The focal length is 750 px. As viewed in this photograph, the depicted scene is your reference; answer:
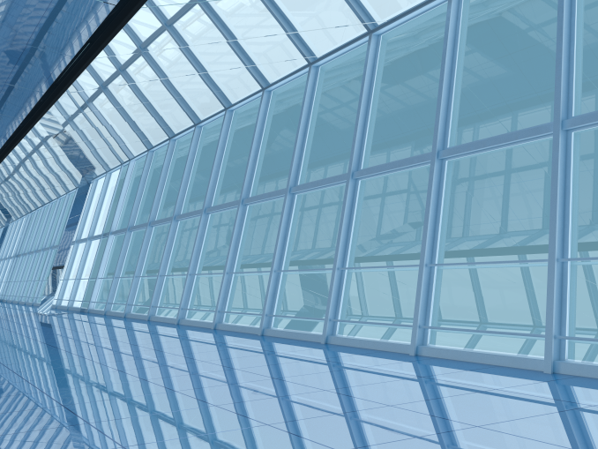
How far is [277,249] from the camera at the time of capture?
1281cm

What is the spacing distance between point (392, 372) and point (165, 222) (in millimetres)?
12020

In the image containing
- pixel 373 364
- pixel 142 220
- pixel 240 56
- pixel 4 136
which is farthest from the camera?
pixel 142 220

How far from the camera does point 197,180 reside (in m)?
36.3

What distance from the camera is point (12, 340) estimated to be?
46.4 ft

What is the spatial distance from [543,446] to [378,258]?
3697 cm

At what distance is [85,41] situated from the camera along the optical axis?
8.13 metres

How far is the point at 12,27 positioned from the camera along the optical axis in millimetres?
7943

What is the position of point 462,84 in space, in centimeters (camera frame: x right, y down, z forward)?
(1078, -905, 4912)

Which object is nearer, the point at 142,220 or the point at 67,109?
the point at 67,109

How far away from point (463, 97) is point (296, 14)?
41.6 meters

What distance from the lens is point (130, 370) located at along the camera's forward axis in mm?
9007

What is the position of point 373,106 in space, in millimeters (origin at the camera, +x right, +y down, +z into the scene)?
(4439, -6851, 44285)

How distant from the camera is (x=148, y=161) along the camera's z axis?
2221cm

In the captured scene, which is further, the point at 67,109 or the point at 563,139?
the point at 67,109

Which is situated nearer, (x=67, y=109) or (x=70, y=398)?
(x=70, y=398)

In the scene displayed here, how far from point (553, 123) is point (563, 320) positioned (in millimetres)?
1880

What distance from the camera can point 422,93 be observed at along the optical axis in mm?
47044

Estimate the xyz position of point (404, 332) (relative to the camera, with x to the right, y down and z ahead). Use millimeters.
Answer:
(5465, 5311, 42636)

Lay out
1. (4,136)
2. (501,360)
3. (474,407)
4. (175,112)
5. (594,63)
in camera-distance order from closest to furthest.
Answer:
1. (474,407)
2. (501,360)
3. (4,136)
4. (175,112)
5. (594,63)

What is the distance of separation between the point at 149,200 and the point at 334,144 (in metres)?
10.5

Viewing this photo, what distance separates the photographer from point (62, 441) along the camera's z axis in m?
5.46

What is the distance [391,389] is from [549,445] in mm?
2232
